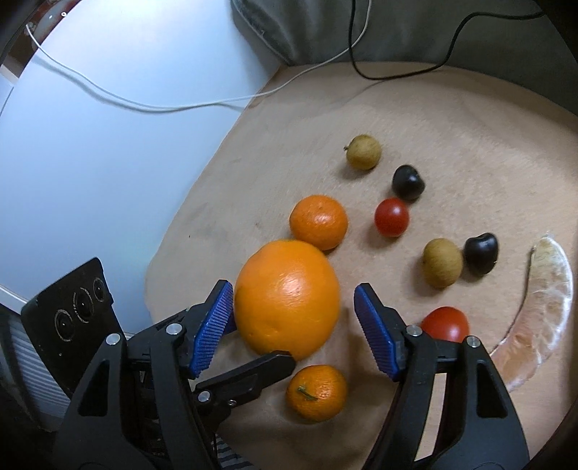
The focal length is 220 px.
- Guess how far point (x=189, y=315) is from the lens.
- That's 0.085 metres.
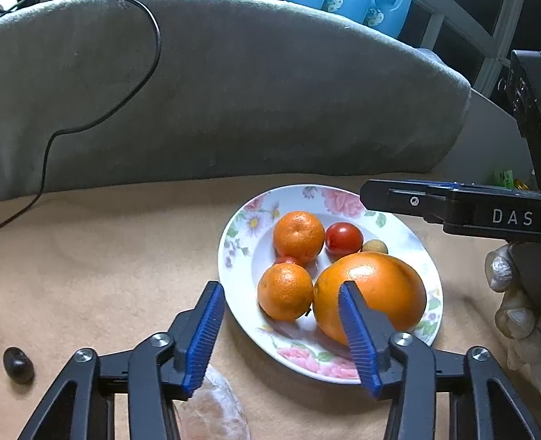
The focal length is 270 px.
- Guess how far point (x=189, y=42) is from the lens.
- That's 0.180 metres.
